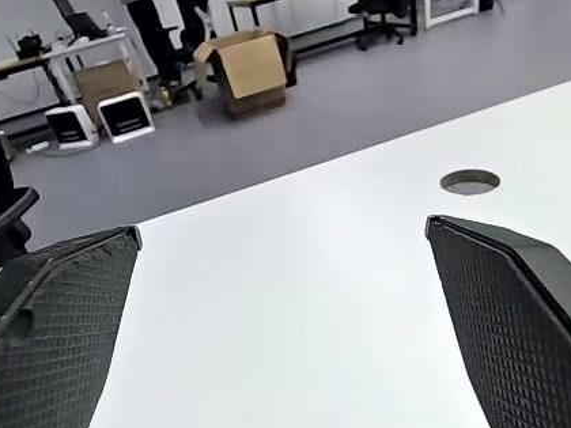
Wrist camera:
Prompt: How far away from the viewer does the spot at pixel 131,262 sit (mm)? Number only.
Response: 97

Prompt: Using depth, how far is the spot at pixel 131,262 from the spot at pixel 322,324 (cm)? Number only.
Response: 22.0

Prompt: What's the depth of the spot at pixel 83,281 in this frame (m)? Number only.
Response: 0.074

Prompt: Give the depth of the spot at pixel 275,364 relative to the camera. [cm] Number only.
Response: 27.3

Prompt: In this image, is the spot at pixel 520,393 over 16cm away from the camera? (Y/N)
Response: N

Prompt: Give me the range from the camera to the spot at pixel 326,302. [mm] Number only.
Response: 316

